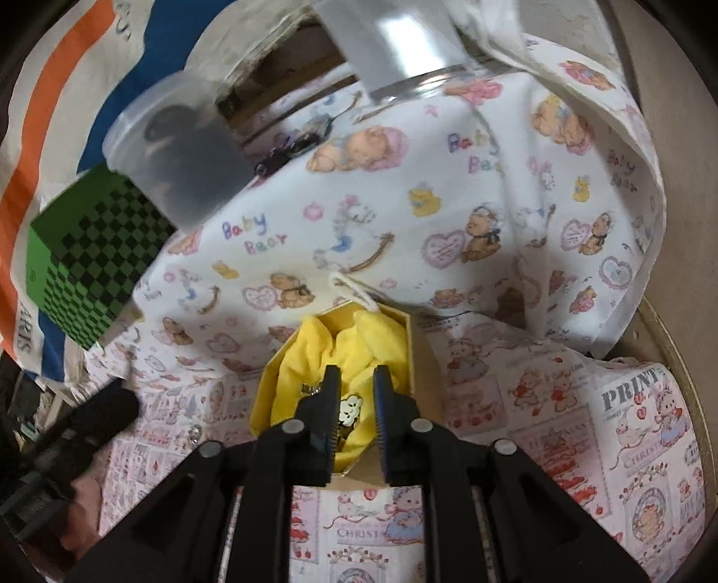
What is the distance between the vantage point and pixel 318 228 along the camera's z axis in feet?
0.464

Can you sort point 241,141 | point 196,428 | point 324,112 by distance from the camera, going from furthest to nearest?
point 196,428
point 241,141
point 324,112

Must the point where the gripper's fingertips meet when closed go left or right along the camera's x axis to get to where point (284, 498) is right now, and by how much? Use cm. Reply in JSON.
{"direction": "left", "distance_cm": 1.8}

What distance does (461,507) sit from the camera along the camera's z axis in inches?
1.78

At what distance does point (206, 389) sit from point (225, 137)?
268mm

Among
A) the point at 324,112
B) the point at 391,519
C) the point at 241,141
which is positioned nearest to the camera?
the point at 391,519

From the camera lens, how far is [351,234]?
14.4 cm

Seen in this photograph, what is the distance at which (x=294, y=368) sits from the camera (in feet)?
0.650

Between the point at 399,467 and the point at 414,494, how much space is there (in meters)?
0.082

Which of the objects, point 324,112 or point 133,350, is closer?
point 324,112

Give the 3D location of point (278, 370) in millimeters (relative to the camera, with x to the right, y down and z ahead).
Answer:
(-60, 52, 200)

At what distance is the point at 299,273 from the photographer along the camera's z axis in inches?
6.68

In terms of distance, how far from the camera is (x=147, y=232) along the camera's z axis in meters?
0.225

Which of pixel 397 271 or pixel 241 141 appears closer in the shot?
pixel 397 271

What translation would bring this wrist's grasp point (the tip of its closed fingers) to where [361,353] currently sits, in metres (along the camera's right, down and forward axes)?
(0.002, -0.002, 0.054)

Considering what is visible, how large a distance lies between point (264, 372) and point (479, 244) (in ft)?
0.577

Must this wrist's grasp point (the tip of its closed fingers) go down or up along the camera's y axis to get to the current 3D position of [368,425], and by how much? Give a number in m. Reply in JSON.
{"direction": "down", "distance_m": 0.028}

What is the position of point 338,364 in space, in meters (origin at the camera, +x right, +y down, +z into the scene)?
(-0.013, 0.043, 0.189)

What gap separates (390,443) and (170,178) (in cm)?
19.6

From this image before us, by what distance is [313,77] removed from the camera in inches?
6.91

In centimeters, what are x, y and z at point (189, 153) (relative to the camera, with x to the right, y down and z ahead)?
(-10.9, -9.7, 13.5)

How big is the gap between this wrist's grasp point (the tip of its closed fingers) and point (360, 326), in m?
0.027

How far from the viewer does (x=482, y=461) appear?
0.215 feet

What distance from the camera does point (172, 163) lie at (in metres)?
0.133

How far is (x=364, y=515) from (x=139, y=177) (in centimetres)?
26.6

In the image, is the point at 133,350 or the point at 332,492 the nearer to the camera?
the point at 332,492

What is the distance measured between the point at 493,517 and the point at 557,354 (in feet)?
0.428
